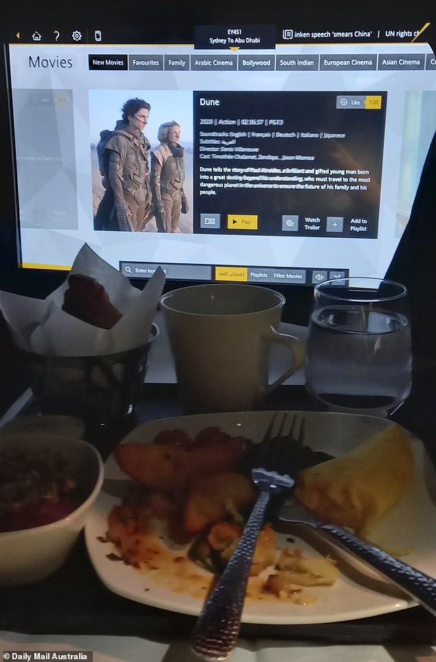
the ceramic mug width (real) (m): 0.09
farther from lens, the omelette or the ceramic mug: ceramic mug
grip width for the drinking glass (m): 0.07
